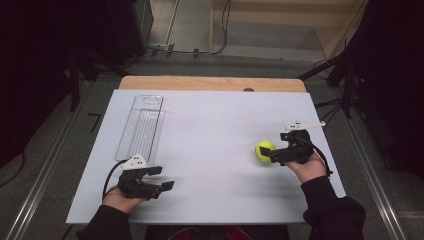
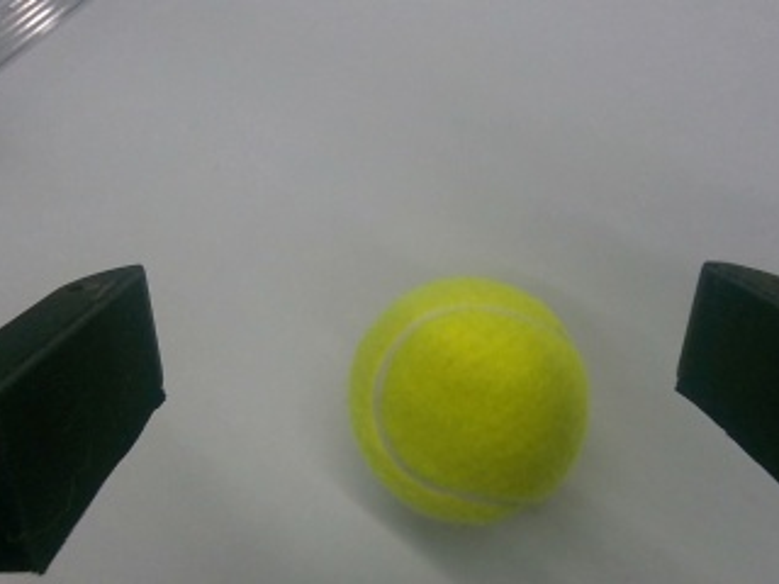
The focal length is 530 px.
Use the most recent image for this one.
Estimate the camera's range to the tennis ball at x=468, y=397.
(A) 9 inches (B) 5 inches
B
